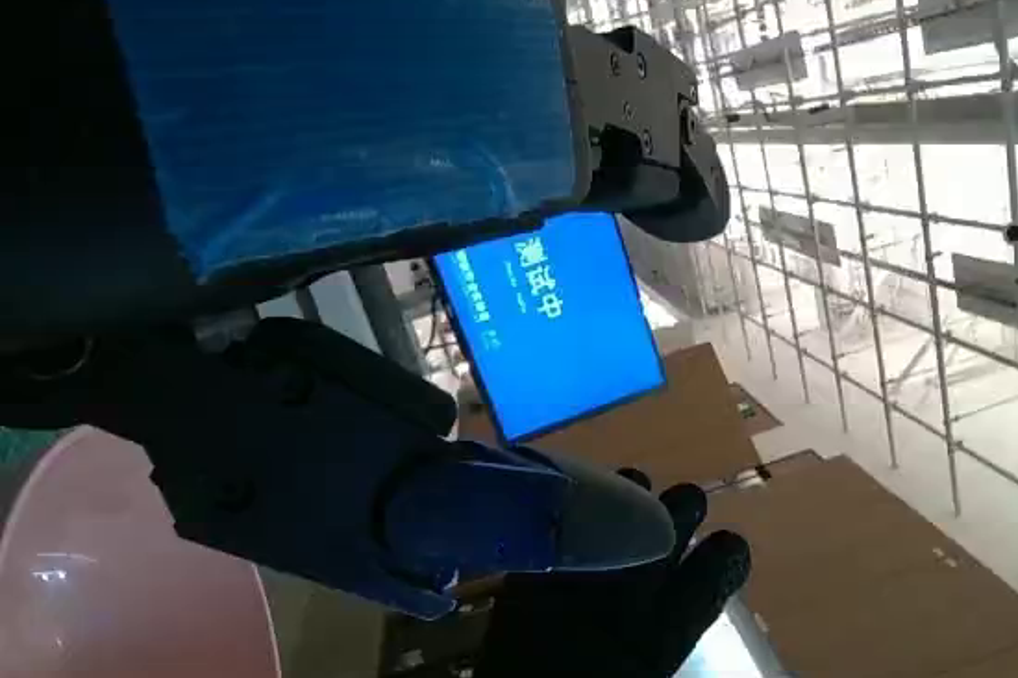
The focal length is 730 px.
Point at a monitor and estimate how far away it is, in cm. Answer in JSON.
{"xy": [548, 321], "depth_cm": 145.0}
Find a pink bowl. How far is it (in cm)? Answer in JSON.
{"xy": [137, 641], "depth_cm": 30.7}
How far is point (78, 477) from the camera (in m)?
0.313
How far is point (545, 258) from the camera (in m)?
1.416
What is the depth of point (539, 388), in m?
1.478
